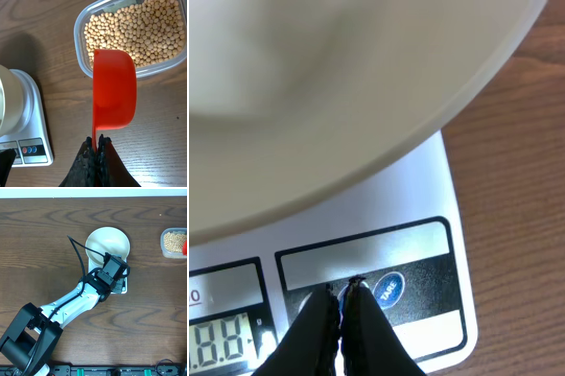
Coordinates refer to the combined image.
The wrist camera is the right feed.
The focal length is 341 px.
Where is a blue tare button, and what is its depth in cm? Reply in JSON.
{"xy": [388, 286], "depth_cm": 13.1}
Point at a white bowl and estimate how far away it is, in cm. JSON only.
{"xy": [216, 94], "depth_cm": 11.4}
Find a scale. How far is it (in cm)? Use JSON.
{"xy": [426, 183], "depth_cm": 13.4}
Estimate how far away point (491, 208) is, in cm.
16.0
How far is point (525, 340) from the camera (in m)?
0.156
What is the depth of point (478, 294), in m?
0.155
